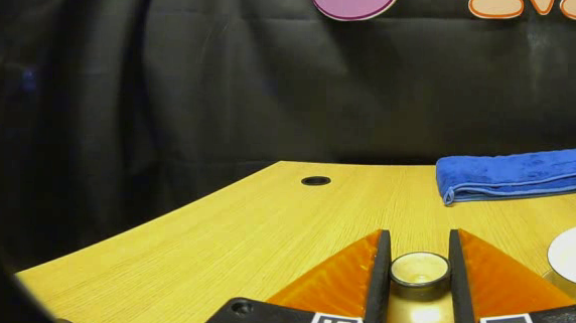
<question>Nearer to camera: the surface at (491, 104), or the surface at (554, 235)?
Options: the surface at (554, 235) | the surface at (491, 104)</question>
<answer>the surface at (554, 235)</answer>
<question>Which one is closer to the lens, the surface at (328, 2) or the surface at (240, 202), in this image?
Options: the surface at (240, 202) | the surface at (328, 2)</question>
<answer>the surface at (240, 202)</answer>
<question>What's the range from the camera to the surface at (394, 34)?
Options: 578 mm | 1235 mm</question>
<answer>578 mm</answer>
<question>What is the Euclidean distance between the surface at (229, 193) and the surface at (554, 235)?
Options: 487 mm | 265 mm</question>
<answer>487 mm</answer>
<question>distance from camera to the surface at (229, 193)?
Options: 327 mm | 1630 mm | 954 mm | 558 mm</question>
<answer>558 mm</answer>
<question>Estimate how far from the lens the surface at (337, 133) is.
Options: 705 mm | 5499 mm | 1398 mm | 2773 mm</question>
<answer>705 mm</answer>
